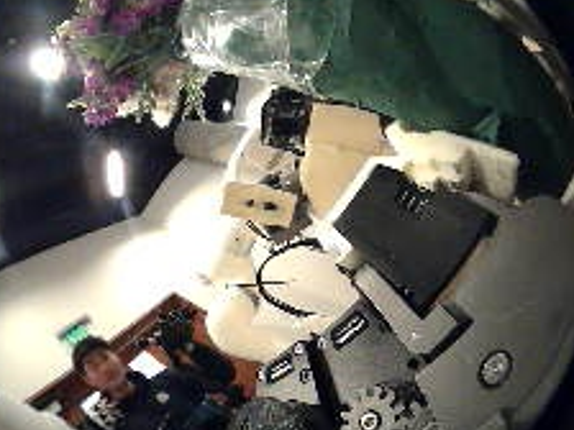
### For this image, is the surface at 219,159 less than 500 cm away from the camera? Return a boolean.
True

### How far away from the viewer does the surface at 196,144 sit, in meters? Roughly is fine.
2.42 m

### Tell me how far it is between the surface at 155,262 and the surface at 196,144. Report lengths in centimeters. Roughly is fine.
169 cm

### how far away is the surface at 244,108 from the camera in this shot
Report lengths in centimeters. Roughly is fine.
353 cm

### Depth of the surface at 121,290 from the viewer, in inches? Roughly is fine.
49 in

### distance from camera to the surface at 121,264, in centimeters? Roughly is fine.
147 cm

